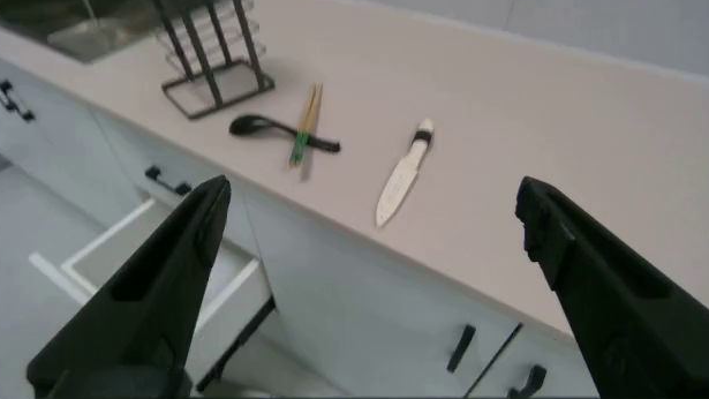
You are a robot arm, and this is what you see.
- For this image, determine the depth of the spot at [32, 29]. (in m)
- 1.069 metres
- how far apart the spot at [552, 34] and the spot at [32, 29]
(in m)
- 1.352 metres
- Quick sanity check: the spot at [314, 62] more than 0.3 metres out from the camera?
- Yes
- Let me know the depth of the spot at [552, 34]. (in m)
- 0.736 metres
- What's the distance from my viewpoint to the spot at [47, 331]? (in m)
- 1.137 metres
